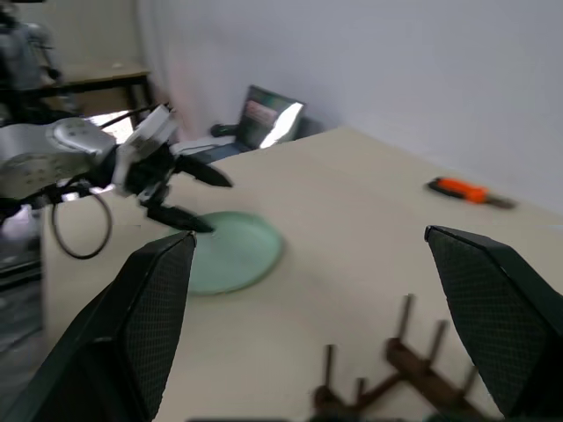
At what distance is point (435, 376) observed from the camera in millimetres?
336

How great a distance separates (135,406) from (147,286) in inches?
0.89

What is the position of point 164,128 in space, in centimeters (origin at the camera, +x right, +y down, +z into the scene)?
(-12.2, -9.1, 37.8)

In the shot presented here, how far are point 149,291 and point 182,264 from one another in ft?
0.075

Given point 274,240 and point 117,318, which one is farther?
point 274,240

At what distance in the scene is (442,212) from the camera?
596 mm

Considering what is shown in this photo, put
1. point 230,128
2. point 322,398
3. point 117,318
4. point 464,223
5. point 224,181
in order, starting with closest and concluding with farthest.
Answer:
point 117,318
point 322,398
point 224,181
point 464,223
point 230,128

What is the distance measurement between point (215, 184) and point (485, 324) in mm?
386

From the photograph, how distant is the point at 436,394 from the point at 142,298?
34.8cm

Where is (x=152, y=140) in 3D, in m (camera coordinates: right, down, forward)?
(-0.133, -0.077, 0.370)

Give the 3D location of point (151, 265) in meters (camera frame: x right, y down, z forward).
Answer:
(-0.027, 0.012, 0.075)

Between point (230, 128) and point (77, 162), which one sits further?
point (230, 128)

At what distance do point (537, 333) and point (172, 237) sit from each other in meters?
0.083

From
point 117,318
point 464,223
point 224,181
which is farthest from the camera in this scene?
point 464,223

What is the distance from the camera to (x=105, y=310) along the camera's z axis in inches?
2.53

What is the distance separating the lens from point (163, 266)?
79 mm

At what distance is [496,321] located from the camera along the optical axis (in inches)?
2.90

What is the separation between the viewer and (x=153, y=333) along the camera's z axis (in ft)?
0.235

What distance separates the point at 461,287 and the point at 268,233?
1.554ft

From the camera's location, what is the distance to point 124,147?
36.8cm

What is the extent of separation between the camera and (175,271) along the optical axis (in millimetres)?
87

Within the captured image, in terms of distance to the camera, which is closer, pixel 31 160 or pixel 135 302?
pixel 135 302

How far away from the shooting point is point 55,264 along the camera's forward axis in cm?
51.4
